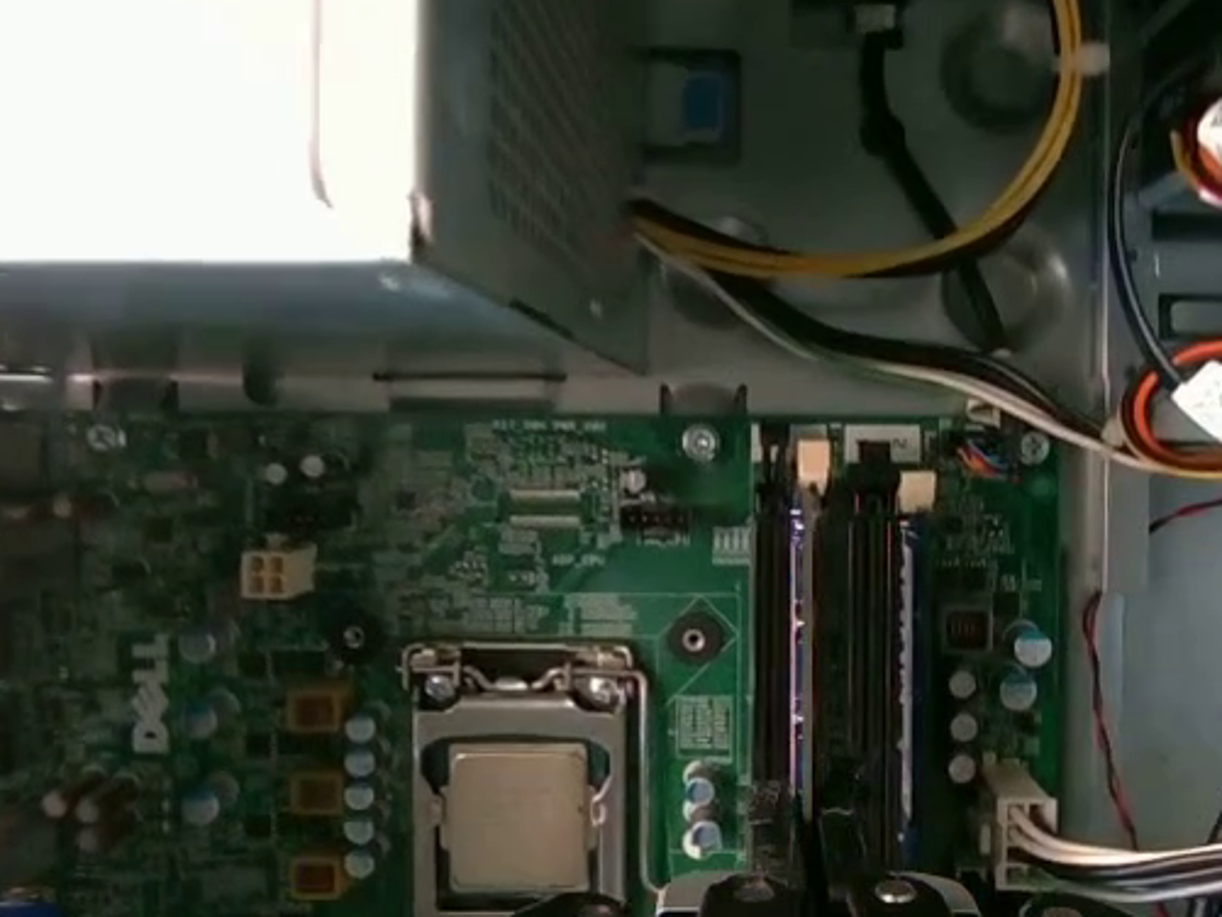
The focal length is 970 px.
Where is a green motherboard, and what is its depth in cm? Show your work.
Location: (384, 679)
Edges: (23, 719), (1060, 703)
Size in pixels = √((1060 − 23)² + (719 − 703)²) = 1037 px
Real size ≈ 22.9 cm
Distance from the camera = focal length × real size / size in pixels = 970 × 22.9 / 1037 = 21.4 cm
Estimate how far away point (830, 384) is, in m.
0.217
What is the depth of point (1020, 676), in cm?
20.5
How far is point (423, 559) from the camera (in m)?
0.213
